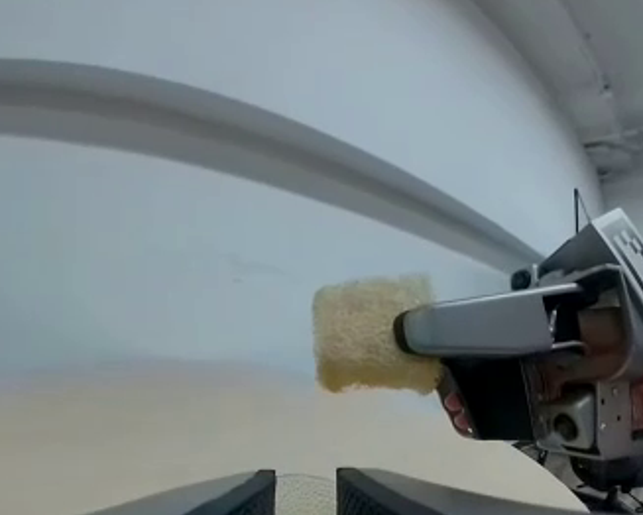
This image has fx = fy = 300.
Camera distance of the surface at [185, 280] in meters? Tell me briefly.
The estimated depth of the surface at [185, 280] from the camera is 0.745m.
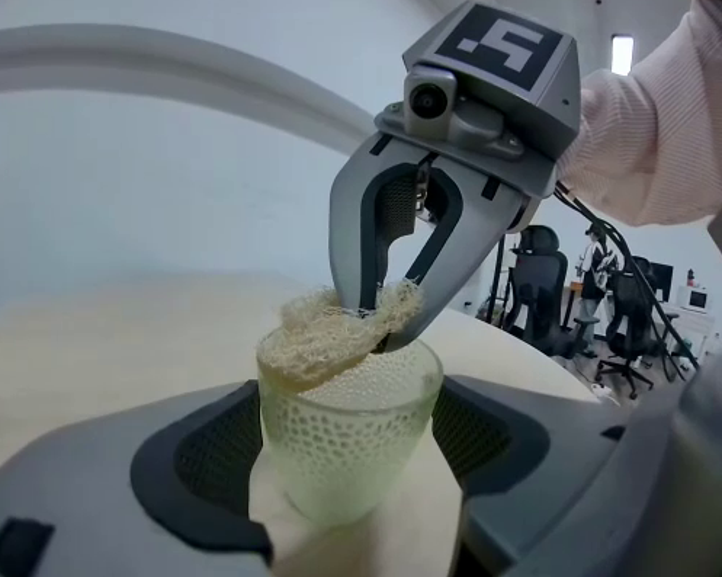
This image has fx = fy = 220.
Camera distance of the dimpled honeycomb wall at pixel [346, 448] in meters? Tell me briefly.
The estimated depth of the dimpled honeycomb wall at pixel [346, 448] from the camera is 0.066m.
